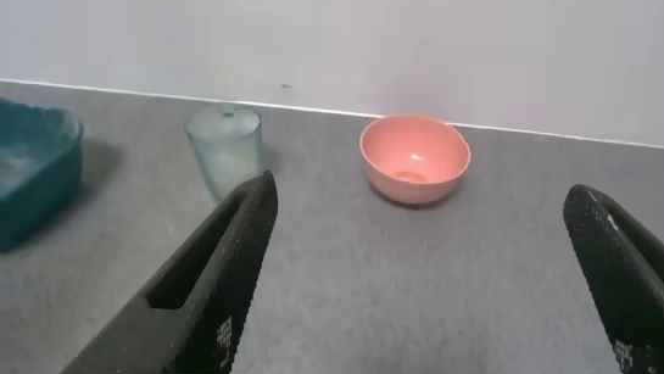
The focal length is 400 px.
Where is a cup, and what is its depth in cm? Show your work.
Position in the image: (224, 151)
Edges: (197, 159), (261, 134)
Size in the image = sqrt((261 - 197)^2 + (159 - 134)^2) = 69 px
True size ≈ 7.8 cm
Distance = focal length * true size / size in the image = 400 * 7.8 / 69 = 45.2 cm
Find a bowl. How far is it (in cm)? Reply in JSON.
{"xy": [414, 157], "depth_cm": 59.4}
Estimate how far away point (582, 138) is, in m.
0.71
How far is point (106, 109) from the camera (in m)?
0.64
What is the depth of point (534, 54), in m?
0.61
